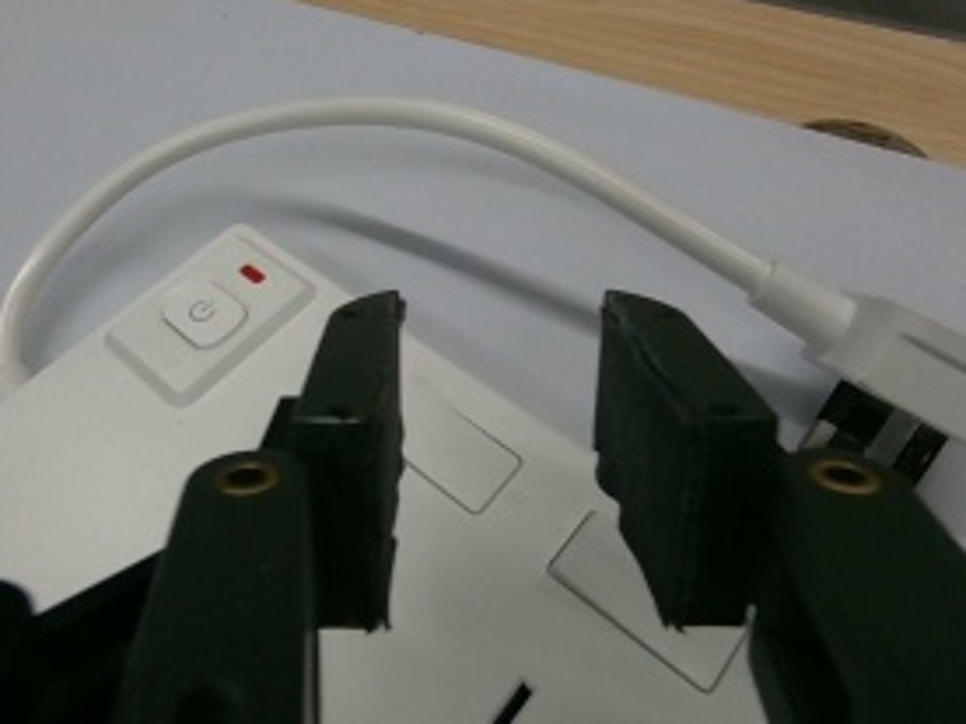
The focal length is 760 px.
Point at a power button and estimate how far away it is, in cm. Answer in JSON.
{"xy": [204, 309], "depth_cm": 16.2}
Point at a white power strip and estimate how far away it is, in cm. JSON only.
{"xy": [523, 610], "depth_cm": 12.0}
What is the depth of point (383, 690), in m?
0.115
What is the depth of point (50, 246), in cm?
19.3
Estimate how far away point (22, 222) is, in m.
0.224
